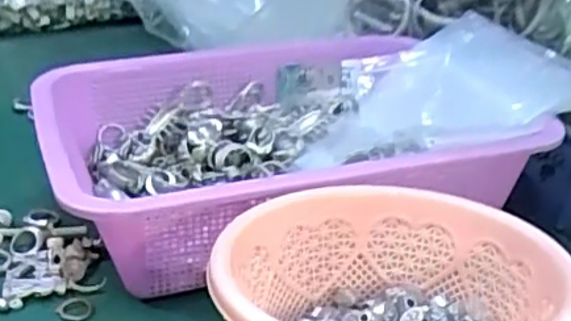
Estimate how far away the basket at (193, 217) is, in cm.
49.8
